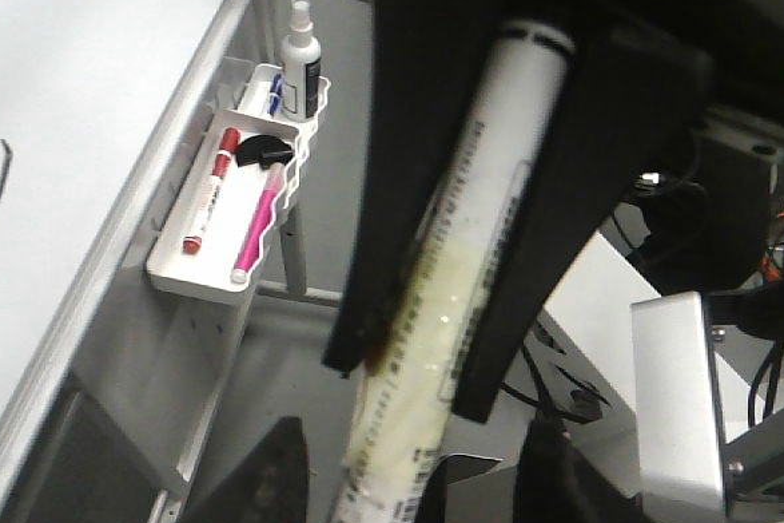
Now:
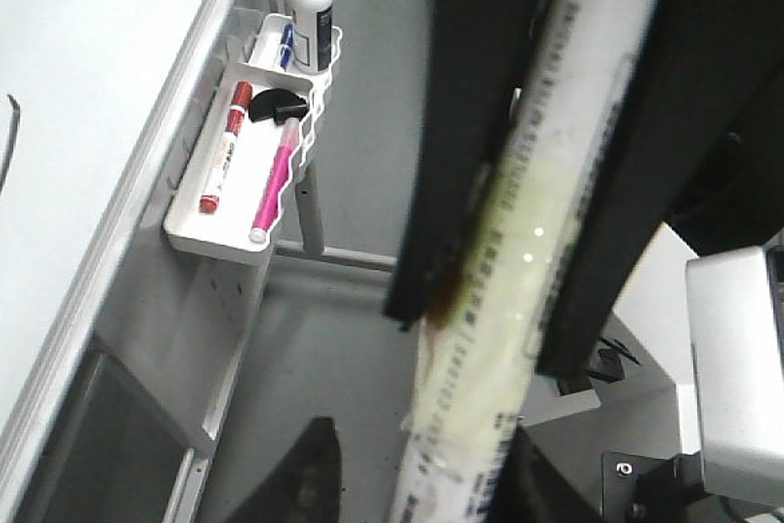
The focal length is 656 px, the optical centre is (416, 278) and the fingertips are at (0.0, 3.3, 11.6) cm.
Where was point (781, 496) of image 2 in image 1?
out of view
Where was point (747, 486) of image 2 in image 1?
[682, 516]
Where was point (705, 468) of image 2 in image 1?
[644, 499]
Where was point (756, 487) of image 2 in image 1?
[690, 517]
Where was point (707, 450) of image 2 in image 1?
[644, 481]
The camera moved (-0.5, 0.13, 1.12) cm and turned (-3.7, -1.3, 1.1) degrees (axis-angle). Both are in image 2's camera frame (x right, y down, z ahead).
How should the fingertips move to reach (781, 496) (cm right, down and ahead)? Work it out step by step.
Same point in image 1: out of view, so can't triangulate
Estimated depth ~ 19.3 cm
Right of the camera ~ 10.6 cm
Down from the camera ~ 6.3 cm
Offset = (right, down, depth) - fingertips = (10.6, 6.3, 19.3) - (0.0, 3.3, 11.6) = (10.6, 3.0, 7.7) cm
Between the fingers? no
